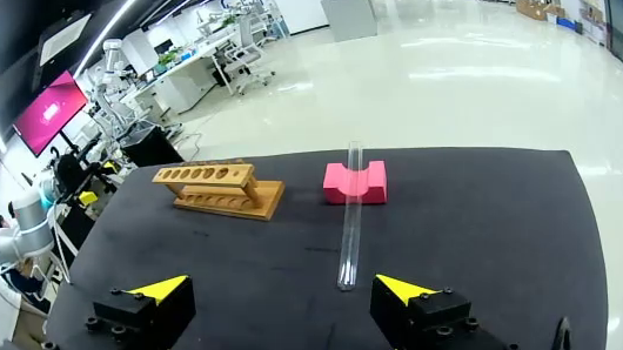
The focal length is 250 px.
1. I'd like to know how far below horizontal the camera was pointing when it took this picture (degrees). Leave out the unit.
41
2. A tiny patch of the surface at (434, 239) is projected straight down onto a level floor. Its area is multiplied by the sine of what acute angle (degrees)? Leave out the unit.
90
